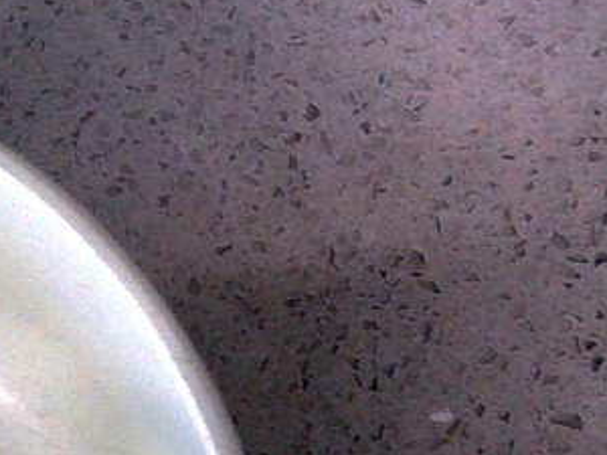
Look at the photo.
Input: What's the camera depth reading for the spot at pixel column 569, row 453 (inches)? A rough figure will do. Digits only.
Output: 5
Input: What's the 3D distance the spot at pixel column 480, row 102 to the spot at pixel column 569, row 453 (inches)? A rough figure will do. Digits only.
Output: 2
Input: For this image, determine the depth of the spot at pixel column 359, row 209. Use inches. A rough figure will do. Digits only.
Output: 5
Input: Depth reading at the spot at pixel column 108, row 49 (inches)? A rough figure will do. Digits only.
Output: 5
Input: Compute the depth of the spot at pixel column 480, row 102 in camera coordinates. Use inches. A rough figure will do. Digits only.
Output: 5
Input: If I'm looking through this camera, how far away is the spot at pixel column 561, row 189 (inches)? A rough figure will do. Digits only.
Output: 5
